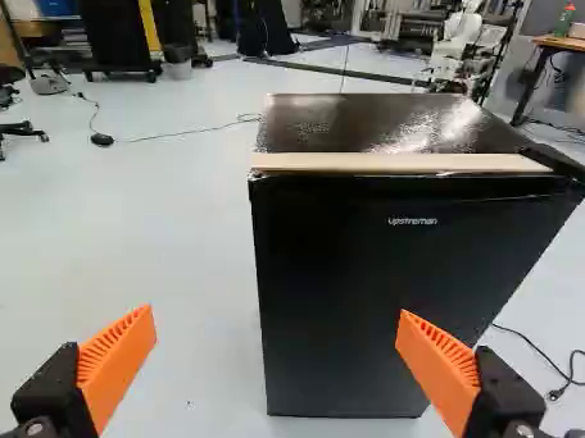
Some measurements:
Calculate the distance from point 218,94 to the fridge at 381,287. Round it. Answer: 3.6 meters
what depth is the fridge at 381,287 at
Round it. Answer: 0.5 meters
Depth check: which is nearer the camera, point 90,155 or point 218,94? Answer: point 90,155
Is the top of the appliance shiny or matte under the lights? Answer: It is shiny, with bright light reflecting off part of it.
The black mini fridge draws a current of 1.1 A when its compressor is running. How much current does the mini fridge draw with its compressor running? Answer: 1.1 A
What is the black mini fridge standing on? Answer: It is standing on a pale, smooth floor.
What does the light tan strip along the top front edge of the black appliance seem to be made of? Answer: It seems to be made of wood or a wood-like material.
